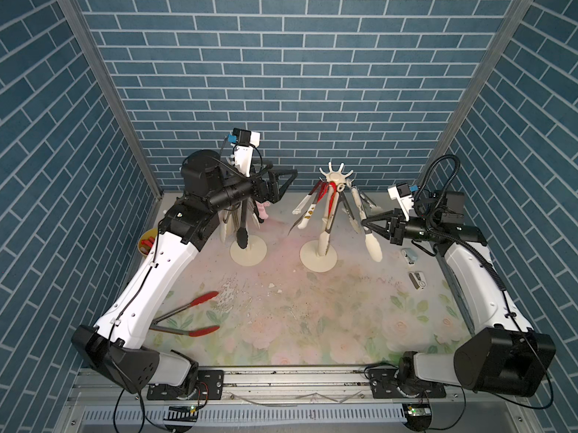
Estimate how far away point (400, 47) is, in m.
0.815
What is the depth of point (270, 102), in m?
0.950
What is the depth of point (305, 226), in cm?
80.2
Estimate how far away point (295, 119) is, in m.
0.998
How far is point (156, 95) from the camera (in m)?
0.927
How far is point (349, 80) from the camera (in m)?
0.892
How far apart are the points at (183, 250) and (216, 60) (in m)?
0.667
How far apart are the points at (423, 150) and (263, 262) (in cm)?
79.0
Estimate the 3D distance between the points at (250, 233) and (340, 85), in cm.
61.8
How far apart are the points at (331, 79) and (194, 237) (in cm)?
70.9
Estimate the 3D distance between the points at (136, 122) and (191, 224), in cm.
73.9
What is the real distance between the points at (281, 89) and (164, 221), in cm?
64.6
